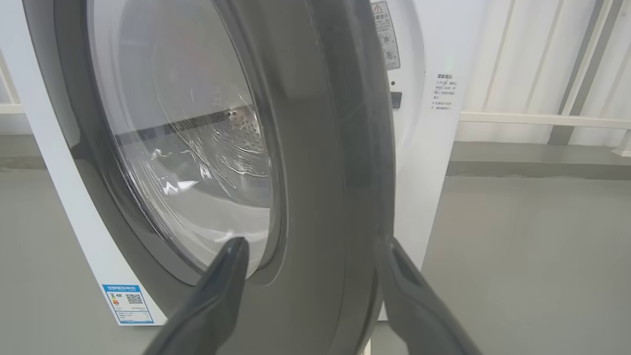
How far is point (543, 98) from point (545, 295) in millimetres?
954

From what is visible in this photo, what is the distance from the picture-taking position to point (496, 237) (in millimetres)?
919

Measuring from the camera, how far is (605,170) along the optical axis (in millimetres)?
1272

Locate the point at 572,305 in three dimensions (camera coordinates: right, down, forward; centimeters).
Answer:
(58.2, 29.0, 69.2)

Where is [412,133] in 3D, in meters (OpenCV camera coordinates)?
(0.137, -0.061, 0.454)

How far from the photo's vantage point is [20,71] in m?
0.39

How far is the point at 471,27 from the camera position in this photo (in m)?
0.39

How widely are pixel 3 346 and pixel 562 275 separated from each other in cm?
123.2

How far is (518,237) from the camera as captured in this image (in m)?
0.92

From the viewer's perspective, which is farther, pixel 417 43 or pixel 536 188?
pixel 536 188

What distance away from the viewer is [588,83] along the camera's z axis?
128.1 cm

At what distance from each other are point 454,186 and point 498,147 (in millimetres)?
415

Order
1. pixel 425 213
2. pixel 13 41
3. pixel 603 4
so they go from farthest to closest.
pixel 603 4 → pixel 425 213 → pixel 13 41

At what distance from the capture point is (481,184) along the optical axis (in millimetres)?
1231

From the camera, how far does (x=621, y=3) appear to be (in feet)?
3.69

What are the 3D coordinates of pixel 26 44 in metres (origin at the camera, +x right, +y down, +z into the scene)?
(-0.340, -0.158, 0.373)

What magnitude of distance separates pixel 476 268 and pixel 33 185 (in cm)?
147.8

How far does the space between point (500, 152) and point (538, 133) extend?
11.22 inches

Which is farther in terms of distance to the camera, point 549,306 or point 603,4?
point 603,4

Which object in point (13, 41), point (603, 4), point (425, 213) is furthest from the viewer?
point (603, 4)

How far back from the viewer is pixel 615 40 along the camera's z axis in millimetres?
1190

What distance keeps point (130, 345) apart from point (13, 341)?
234 millimetres

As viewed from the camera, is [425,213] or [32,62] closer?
[32,62]
